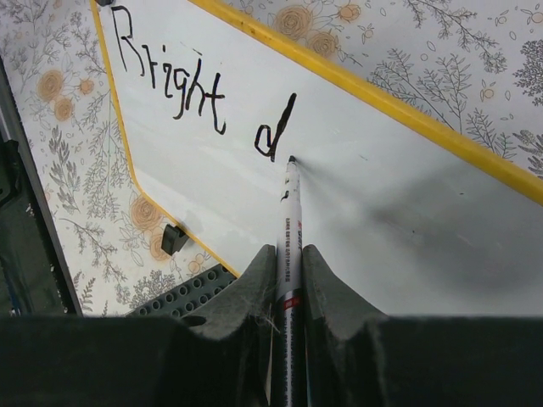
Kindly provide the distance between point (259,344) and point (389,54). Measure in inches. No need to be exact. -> Taking depth into account, point (259,344) and point (389,54) are 12 inches apart.
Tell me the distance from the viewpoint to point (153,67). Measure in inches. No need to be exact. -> The camera sees point (153,67) at a depth of 9 inches.
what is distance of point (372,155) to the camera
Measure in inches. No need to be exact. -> From the lens, point (372,155) is about 6 inches away.
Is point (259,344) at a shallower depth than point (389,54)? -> Yes.
